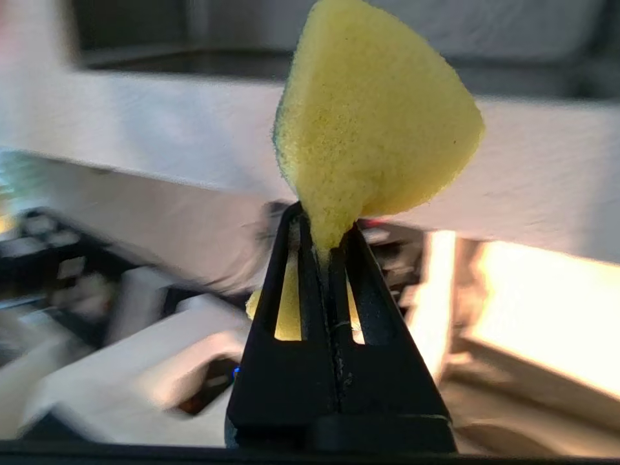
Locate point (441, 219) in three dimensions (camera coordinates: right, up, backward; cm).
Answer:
(10.4, 1.0, -34.4)

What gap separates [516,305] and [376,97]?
123.0cm

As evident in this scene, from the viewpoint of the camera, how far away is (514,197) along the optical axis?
321 mm

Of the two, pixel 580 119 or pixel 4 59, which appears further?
pixel 4 59

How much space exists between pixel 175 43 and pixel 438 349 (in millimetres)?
904

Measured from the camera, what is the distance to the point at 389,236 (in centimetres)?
105.9

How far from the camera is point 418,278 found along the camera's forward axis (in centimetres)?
107.1

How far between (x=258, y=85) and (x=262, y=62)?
0.256ft

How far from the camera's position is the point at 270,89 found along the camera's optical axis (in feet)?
1.20

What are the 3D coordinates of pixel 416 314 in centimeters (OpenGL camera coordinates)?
(26.3, -20.7, -107.1)

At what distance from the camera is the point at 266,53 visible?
1.528ft

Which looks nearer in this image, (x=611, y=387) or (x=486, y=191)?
(x=486, y=191)

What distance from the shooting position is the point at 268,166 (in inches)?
15.33

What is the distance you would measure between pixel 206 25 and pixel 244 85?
17.7cm

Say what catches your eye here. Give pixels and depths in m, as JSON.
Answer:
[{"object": "yellow sponge", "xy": [372, 130], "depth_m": 0.116}]

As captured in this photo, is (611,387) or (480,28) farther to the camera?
(611,387)

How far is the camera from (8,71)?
1.497 feet

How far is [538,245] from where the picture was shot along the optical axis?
323 millimetres
